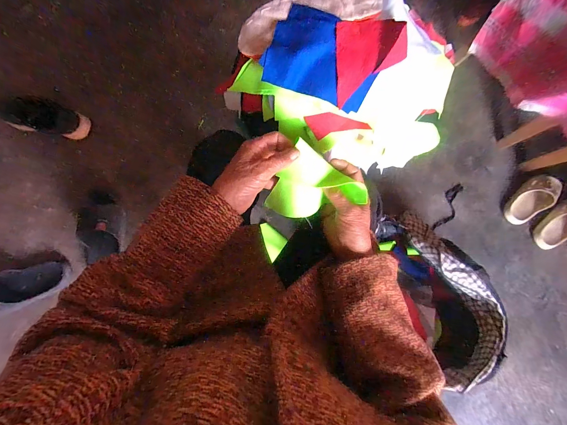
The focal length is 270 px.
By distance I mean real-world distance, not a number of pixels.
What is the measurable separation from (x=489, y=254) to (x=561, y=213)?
0.260 m

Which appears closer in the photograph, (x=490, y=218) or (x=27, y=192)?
(x=27, y=192)

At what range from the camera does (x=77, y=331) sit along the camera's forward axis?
23.4cm

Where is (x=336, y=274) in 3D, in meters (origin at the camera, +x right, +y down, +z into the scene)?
(0.071, 0.082, 0.360)

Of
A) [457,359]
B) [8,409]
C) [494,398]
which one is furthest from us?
[494,398]

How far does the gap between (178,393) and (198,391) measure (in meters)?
0.013

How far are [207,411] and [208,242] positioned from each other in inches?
6.82

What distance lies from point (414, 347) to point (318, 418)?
0.631ft

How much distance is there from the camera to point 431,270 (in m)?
0.768

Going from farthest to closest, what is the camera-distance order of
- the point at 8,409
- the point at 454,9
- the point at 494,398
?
the point at 454,9 > the point at 494,398 > the point at 8,409

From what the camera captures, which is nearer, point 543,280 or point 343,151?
point 343,151

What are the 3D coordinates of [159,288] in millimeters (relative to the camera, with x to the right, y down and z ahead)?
(-133, 81, 293)

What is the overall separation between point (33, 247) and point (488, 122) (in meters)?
1.518

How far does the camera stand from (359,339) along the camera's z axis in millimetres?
334

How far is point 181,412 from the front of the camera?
0.166 meters

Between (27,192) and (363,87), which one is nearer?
(363,87)

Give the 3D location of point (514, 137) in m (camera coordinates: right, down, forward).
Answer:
(0.747, -0.242, 0.876)

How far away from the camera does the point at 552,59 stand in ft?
2.257

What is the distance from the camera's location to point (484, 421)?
0.788 m

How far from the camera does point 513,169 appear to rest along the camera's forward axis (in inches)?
35.34

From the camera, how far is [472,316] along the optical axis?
675mm

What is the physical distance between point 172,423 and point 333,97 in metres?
0.393

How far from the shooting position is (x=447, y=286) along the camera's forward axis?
0.737 m
